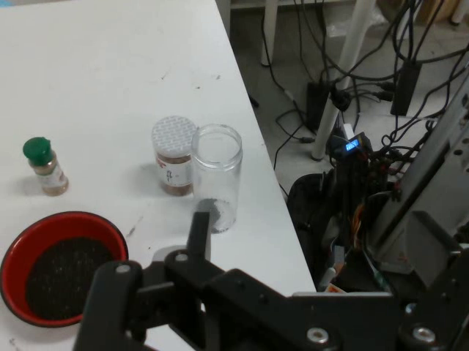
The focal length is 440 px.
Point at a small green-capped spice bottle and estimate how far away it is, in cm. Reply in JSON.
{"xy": [41, 156], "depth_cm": 61.2}
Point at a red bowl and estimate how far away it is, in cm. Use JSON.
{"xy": [57, 227], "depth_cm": 60.4}
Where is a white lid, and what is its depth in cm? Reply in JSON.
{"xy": [173, 131], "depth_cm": 61.4}
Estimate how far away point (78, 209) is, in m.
0.673
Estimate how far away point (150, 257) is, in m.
0.637
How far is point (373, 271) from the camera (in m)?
1.007
